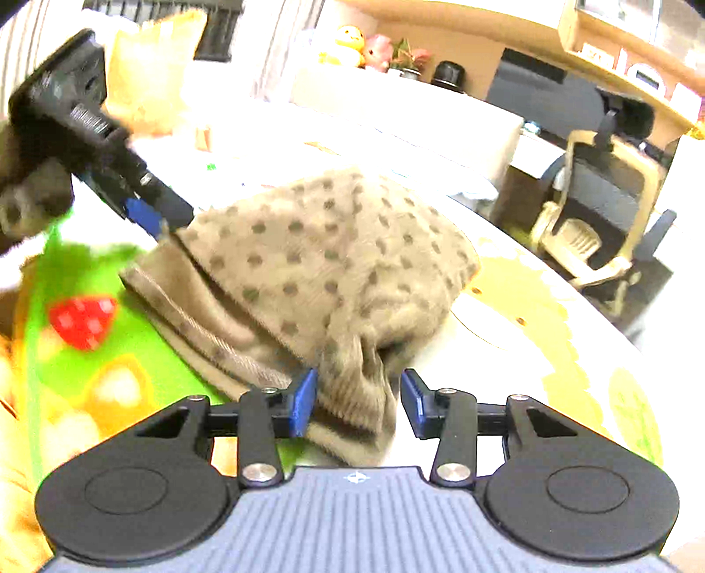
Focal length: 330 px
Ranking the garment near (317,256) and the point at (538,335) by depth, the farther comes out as the point at (538,335).
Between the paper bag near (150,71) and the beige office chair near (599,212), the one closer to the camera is the paper bag.
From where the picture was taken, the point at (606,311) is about 0.954 metres away.
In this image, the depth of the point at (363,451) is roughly 0.155 metres.
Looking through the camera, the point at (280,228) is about 0.200 metres away.
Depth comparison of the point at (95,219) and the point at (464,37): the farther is the point at (464,37).
